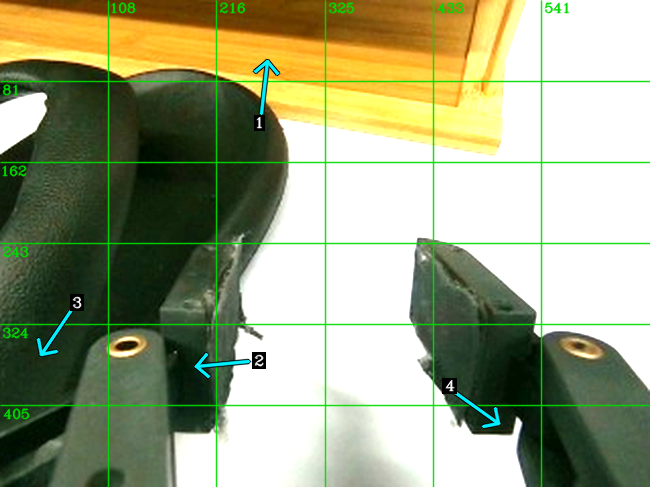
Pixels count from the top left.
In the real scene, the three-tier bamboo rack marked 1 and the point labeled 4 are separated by 9 inches, point to point.
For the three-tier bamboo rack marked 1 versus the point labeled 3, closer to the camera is the point labeled 3.
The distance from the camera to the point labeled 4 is 3 inches.
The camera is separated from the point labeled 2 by 3 inches.
